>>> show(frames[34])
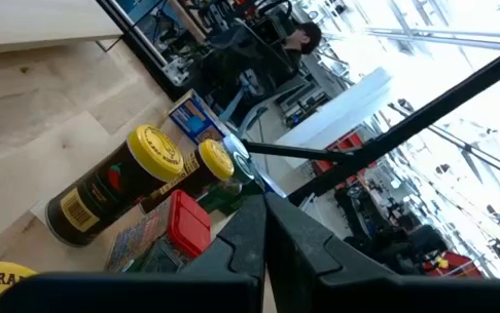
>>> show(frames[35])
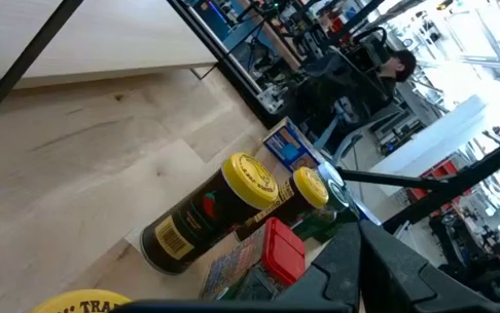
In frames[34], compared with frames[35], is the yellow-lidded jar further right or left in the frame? Left
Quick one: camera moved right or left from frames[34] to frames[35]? Left
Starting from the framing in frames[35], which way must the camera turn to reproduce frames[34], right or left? Right
